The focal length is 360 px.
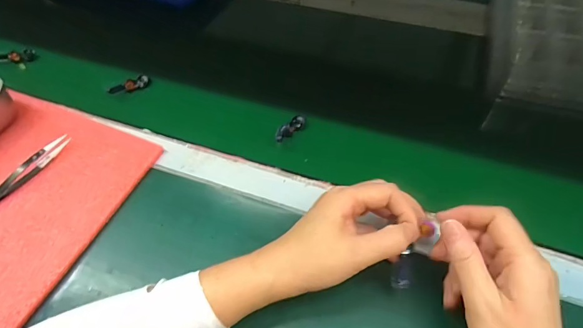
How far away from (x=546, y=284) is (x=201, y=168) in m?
0.307

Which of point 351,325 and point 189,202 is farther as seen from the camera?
point 189,202

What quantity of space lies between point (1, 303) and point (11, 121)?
8.59 inches

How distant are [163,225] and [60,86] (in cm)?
35.7

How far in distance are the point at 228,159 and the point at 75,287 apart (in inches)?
7.09

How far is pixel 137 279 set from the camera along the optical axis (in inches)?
12.66

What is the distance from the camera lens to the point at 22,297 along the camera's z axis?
30.2 centimetres

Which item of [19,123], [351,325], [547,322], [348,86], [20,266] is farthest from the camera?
[348,86]

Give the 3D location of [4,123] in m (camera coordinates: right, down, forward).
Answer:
(-0.326, -0.046, 0.410)

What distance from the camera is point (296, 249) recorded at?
261 mm

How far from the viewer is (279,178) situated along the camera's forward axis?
37.1 cm

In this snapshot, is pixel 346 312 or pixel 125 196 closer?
pixel 346 312

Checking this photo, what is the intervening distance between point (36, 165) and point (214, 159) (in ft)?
0.599

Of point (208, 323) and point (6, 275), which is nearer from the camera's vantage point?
point (208, 323)

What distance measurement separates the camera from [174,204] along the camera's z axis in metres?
0.357

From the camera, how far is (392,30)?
58.4 cm

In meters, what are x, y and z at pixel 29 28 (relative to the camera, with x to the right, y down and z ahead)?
(-0.542, -0.280, 0.747)

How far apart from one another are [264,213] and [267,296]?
107 millimetres

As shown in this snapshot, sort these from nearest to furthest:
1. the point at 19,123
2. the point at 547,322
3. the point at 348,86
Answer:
1. the point at 547,322
2. the point at 19,123
3. the point at 348,86

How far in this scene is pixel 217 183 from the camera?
0.369 m

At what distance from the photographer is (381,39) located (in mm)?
591

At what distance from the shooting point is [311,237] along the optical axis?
0.858 feet

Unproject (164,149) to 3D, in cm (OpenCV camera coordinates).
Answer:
(-14.0, -1.5, 39.8)
